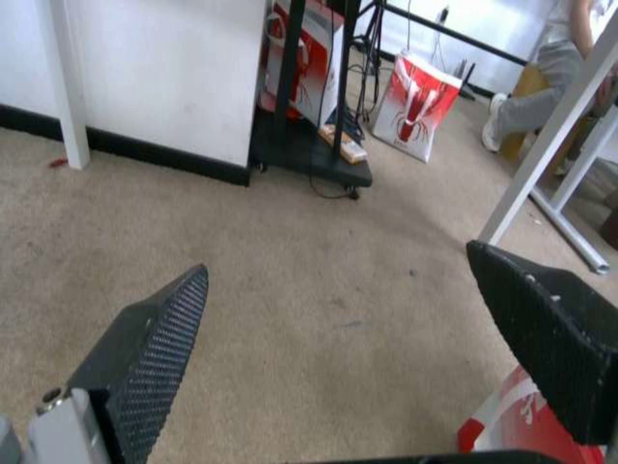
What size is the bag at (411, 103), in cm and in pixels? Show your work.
Real size ~ 26.4 cm
Opposite edges: (385, 92), (443, 118)
Apparent size = sqrt((443 - 385)**2 + (118 - 92)**2) = 64 px
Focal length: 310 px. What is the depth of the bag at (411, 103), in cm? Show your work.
Distance from the camera = focal length * real size / apparent size = 310 * 26.4 / 64 = 127.9 cm
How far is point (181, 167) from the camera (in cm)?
87.6
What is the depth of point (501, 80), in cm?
284.5
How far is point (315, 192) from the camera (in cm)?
101.0
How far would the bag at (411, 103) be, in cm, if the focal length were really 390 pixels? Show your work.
Distance from the camera = focal length * real size / apparent size = 390 * 26.4 / 64 = 160.9 cm
